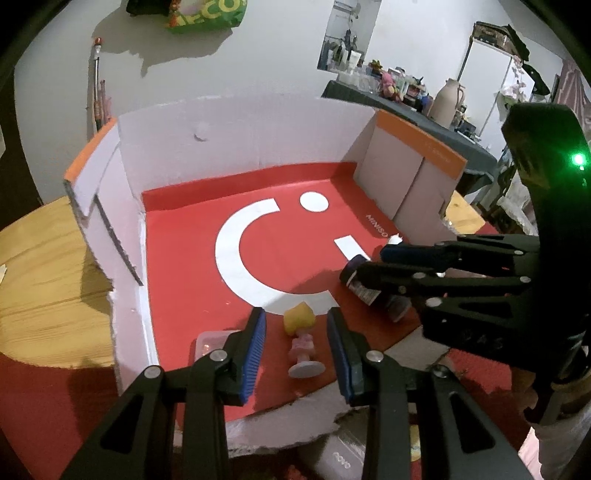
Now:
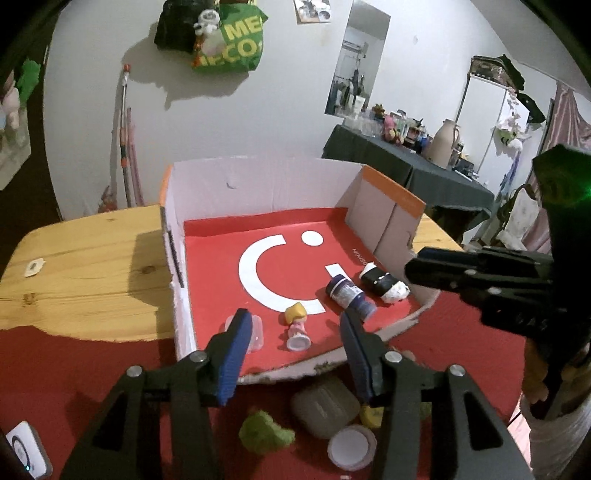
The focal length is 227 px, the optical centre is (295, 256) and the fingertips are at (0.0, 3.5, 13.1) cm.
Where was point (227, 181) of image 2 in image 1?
[194, 131]
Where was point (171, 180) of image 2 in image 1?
[112, 140]
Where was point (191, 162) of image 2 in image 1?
[142, 111]
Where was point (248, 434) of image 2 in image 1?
out of view
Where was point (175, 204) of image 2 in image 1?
[126, 171]
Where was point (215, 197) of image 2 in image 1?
[181, 155]
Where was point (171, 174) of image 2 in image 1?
[113, 132]
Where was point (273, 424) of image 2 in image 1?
out of view
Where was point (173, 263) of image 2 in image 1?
[118, 257]
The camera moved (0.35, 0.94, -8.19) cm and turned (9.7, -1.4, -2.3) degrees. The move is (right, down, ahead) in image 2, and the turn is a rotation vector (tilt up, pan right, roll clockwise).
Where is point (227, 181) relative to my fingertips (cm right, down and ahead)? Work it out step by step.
Same point in image 1: (194, 131)
Lens distortion: too large to triangulate
Estimated depth: about 26.8 cm
Right of the camera: about -8.7 cm
Down from the camera: about -9.5 cm
Offset = (right, down, depth) - fingertips = (-8.7, -9.5, 26.8) - (0.0, 3.5, 13.1) = (-8.7, -13.0, 13.7) cm
Between the fingers? no
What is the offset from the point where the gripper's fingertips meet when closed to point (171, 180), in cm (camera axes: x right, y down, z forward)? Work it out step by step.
Same point in image 1: (112, 140)
Lens distortion: too large to triangulate
Estimated depth: about 20.6 cm
Right of the camera: about -13.3 cm
Down from the camera: about -8.0 cm
Offset = (right, down, depth) - fingertips = (-13.3, -8.0, 20.6) - (0.0, 3.5, 13.1) = (-13.3, -11.5, 7.5) cm
Between the fingers? no
